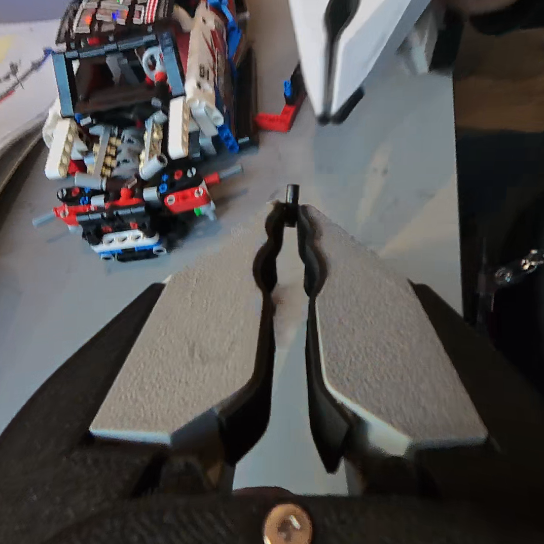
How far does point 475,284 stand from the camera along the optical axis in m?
0.212

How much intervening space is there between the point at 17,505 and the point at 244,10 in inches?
14.58

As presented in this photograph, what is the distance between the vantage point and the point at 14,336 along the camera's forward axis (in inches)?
9.32

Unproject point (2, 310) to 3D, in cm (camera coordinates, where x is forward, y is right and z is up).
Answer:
(24.8, -15.5, -2.0)

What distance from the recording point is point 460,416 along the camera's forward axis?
0.067 meters

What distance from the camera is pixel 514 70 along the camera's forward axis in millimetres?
1115

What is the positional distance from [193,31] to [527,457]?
0.907ft

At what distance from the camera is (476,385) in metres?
0.072

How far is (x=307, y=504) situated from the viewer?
54 millimetres

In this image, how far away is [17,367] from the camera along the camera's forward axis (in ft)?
0.745

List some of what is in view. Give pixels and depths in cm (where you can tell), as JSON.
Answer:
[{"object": "grey table", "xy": [374, 170], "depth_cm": 23.4}, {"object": "small black pin", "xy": [291, 195]}]

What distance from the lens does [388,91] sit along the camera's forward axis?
260 millimetres

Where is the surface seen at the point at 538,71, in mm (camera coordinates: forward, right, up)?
(1092, 766, 580)
